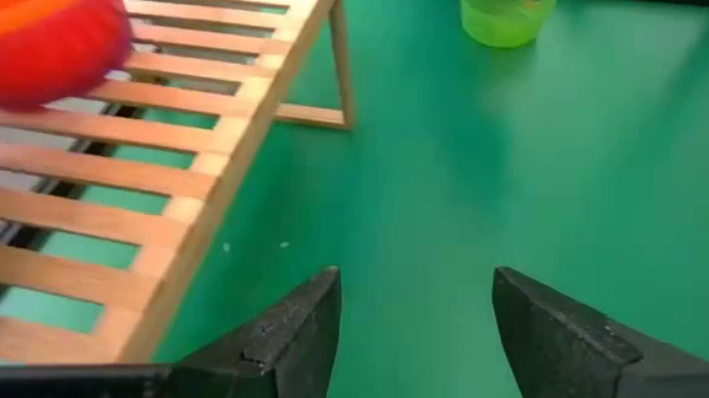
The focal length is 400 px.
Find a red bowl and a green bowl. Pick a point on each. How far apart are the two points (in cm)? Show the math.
Red bowl: at (57, 31), depth ~ 19.3 cm
Green bowl: at (503, 17), depth ~ 47.8 cm
Difference across the image ~ 34.0 cm
Depth difference = 47.8 - 19.3 = 28.5 cm
Straight-line distance = sqrt(difference across the image**2 + depth difference**2) = sqrt(34.0**2 + 28.5**2) = 44.4 cm
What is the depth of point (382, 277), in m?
0.34
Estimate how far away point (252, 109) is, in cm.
21.2
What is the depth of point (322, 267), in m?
0.35
